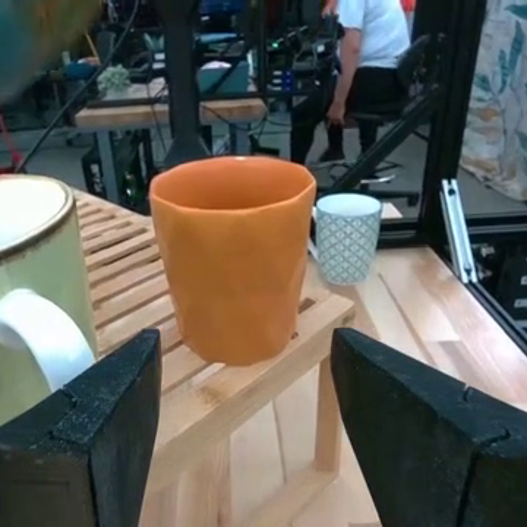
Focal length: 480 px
Estimate how far from the lens the handle at (28, 321) is. I need it in centimeters. Digits only. -> 13.8
How far in front of the tool tip does the orange mug at (236, 221) sit along the tool axis, ignoring sideways offset in centimeters? Digits only. -> 11.7
Is the handle at (28, 321) further left than the gripper is? (yes/no) -> yes
